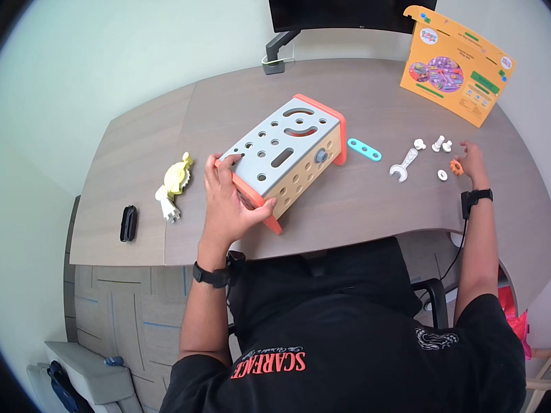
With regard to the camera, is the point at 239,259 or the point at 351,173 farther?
the point at 351,173

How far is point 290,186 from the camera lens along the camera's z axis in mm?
389

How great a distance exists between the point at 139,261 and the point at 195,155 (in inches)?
14.08

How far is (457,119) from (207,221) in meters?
0.926

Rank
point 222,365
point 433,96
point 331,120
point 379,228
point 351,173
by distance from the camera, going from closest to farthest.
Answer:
point 222,365 → point 331,120 → point 379,228 → point 351,173 → point 433,96

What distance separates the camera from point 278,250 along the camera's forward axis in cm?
46.1

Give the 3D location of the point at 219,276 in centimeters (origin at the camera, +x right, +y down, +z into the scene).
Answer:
(-9.9, 12.2, 34.5)

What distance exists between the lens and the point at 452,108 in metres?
0.547

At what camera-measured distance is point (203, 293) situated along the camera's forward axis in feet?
1.091

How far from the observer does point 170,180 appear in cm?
53.1

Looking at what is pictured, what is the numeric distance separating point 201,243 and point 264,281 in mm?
201

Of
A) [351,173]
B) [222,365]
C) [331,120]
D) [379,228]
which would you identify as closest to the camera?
[222,365]

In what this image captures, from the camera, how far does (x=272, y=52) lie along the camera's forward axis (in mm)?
686

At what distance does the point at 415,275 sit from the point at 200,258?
1213 millimetres

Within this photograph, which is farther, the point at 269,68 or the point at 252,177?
the point at 269,68

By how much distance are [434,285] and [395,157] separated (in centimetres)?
36.1

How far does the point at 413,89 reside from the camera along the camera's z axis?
1.972 ft

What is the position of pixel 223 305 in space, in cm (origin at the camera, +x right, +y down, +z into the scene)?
(-10.0, 18.6, 36.0)

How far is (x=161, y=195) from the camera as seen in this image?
0.517 metres

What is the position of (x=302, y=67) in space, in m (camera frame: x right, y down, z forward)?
(0.105, -0.579, 0.742)

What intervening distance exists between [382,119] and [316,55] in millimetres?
485

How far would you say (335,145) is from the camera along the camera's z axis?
444mm
